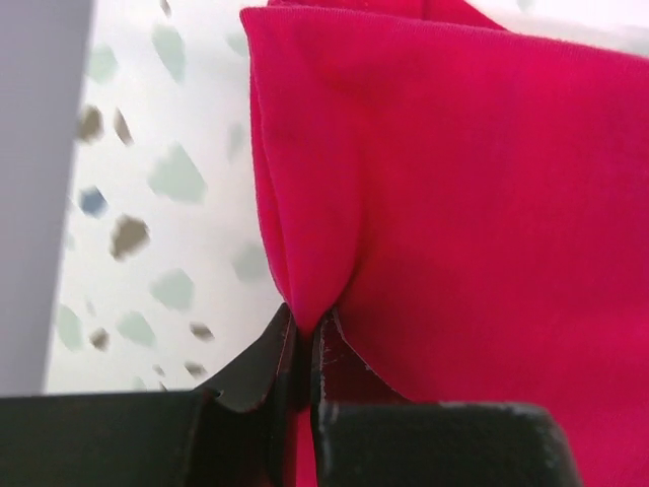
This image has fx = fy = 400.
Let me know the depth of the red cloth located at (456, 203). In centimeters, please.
Around 12.4 cm.
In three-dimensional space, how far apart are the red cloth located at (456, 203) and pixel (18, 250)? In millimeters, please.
It comes to 211 mm.
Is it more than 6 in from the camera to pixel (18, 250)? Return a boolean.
true
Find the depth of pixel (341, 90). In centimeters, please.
Estimated at 12.5 cm.
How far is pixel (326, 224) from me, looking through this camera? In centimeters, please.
Looks like 12.6 cm.
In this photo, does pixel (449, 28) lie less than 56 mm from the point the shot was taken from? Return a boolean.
false
